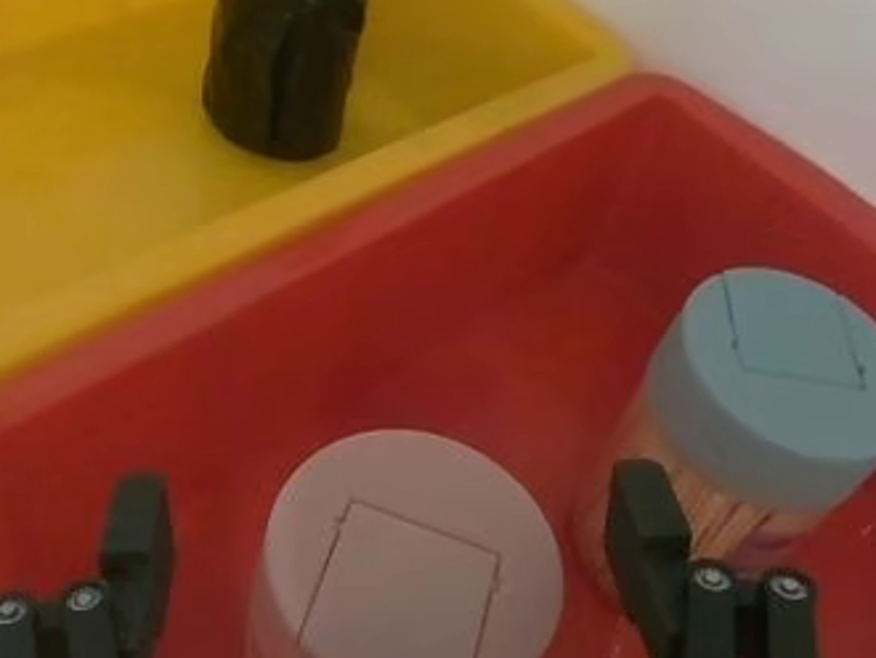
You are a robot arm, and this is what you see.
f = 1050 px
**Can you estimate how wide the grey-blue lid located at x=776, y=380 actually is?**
4.5 centimeters.

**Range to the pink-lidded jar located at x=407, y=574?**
16.0 centimeters.

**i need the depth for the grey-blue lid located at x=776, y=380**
19.7 centimeters.

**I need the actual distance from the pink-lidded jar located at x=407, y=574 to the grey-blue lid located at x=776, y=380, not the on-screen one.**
8.5 centimeters.

